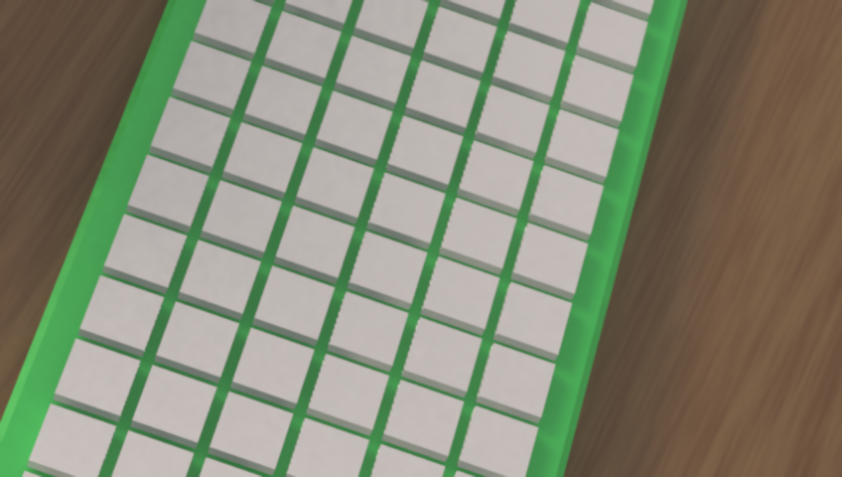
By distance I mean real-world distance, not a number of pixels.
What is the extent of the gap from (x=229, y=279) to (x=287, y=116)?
0.172ft

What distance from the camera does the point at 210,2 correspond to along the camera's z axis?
0.781 metres

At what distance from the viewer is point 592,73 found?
0.797m

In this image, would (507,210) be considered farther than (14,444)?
Yes

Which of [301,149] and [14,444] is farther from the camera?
[301,149]

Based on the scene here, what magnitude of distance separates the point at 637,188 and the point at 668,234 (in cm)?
1.8

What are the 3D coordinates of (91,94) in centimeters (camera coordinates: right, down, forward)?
(-8.4, -3.7, 77.7)

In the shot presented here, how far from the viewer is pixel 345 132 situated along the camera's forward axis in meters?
0.768

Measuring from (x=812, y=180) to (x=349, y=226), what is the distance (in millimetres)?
139

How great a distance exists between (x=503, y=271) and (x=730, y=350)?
0.065 meters

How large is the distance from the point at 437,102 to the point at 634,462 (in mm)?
105

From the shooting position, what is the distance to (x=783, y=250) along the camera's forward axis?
80.1 cm

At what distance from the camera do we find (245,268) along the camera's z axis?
73.8 centimetres

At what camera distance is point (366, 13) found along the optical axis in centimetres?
79.1

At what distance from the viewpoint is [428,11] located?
80.0cm

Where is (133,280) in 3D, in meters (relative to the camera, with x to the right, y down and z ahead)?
(-0.069, 0.010, 0.732)

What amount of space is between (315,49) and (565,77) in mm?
68

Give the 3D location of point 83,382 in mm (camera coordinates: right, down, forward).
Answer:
(-79, 33, 711)

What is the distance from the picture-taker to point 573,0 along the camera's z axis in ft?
2.655

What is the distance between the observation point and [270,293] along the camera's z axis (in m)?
0.736

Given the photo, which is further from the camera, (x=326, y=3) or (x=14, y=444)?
(x=326, y=3)
